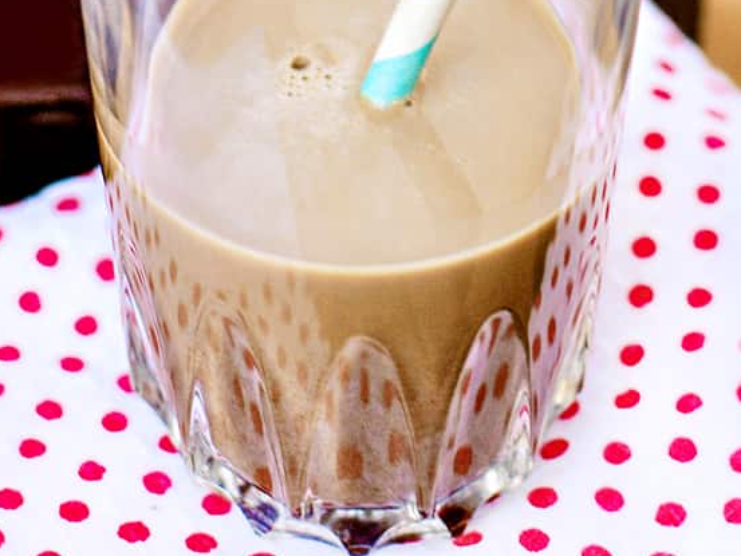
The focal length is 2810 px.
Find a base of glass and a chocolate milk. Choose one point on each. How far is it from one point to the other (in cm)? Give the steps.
Base of glass: at (359, 517), depth ≈ 39.5 cm
Chocolate milk: at (355, 233), depth ≈ 36.8 cm
Difference in the image plane ≈ 4.3 cm
Depth difference = 39.5 − 36.8 = 2.7 cm
Straight-line distance = √(difference in the image plane² + depth difference²) = √(4.3² + 2.7²) = 5.1 cm
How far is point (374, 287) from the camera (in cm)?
37.0
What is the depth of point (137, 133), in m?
0.382
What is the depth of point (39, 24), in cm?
44.3
